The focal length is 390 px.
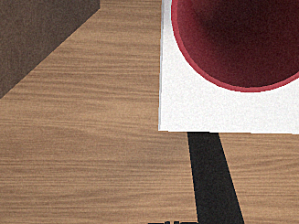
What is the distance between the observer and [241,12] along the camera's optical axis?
0.971 ft

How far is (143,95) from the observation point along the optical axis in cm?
115.8

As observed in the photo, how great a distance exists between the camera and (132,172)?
1.260m

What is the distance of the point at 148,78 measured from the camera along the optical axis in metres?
1.137

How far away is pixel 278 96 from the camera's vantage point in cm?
32.6

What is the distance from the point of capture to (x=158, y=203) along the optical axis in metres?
1.302

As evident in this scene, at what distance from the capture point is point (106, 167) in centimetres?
125.5

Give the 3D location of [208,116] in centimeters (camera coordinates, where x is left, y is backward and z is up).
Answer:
(-5.1, -33.5, -0.4)

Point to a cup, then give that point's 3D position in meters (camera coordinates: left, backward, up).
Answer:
[255,6], at (-0.082, -0.294, 0.081)

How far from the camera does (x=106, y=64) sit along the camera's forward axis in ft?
3.692
